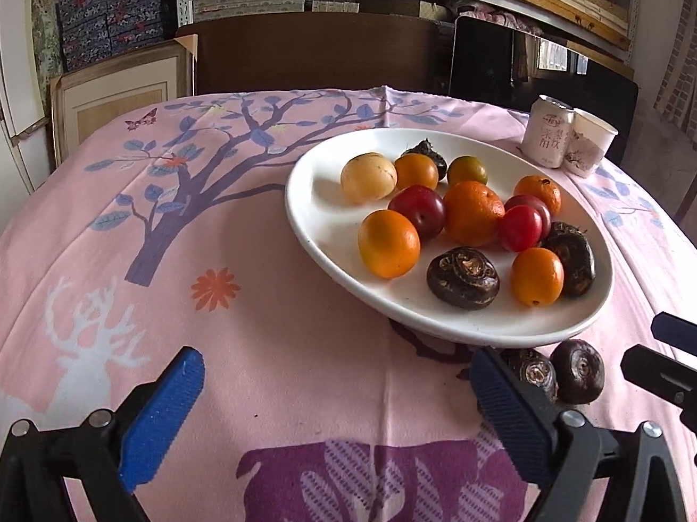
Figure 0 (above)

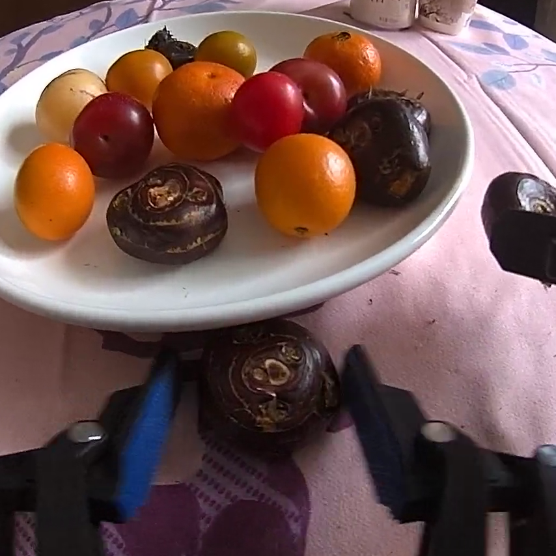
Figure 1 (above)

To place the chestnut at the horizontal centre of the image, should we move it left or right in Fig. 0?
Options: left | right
left
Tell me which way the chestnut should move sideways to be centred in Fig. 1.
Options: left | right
right
